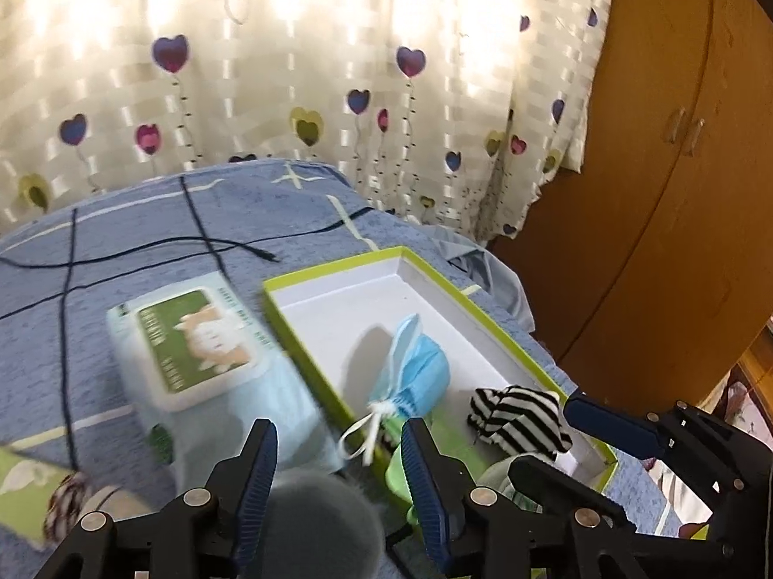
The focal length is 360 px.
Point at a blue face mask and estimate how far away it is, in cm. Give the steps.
Pixel: (413, 380)
Edge pixels: (375, 383), (429, 411)
Size in the image = sqrt((429 - 375)^2 + (411 - 383)^2) = 61 px
True size ≈ 3.6 cm
Distance = focal length * true size / size in the image = 360 * 3.6 / 61 = 21.2 cm
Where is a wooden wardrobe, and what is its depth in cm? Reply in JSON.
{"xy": [624, 238], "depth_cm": 63.8}
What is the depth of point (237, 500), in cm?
7.4
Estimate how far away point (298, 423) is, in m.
0.18
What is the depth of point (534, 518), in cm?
6.5
